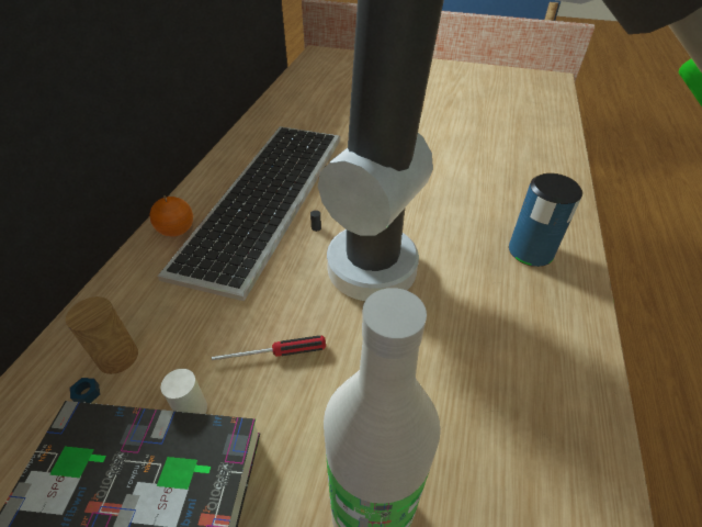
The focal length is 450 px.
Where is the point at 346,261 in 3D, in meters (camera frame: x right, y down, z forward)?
(-0.007, -0.002, 0.610)

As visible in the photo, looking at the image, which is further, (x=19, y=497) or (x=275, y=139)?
(x=275, y=139)

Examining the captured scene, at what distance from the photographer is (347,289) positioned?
0.599 m

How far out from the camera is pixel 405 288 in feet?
1.990

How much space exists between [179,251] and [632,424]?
2.000 feet

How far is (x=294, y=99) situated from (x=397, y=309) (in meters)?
0.919

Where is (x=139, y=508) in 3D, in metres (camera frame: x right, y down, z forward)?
(-0.186, 0.216, 0.395)

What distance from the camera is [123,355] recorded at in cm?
51.7

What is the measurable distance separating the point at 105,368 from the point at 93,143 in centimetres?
36.7

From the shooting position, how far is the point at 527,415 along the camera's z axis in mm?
493

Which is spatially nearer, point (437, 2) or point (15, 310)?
point (437, 2)

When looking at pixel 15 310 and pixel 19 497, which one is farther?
pixel 15 310

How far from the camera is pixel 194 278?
61.6 centimetres

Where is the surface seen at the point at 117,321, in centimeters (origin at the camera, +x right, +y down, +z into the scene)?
(-25.9, 6.4, 49.8)

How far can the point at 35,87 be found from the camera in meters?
0.579

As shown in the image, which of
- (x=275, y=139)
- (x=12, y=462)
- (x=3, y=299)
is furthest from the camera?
(x=275, y=139)

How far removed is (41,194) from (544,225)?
26.97 inches

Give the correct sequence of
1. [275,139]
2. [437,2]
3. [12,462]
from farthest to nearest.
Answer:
[275,139] > [12,462] > [437,2]

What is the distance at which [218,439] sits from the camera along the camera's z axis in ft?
1.438

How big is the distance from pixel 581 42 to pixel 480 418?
39.67 inches

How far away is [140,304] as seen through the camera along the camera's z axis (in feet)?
1.971

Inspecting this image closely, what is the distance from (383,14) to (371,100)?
3.02 inches

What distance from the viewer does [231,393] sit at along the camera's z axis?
510 millimetres
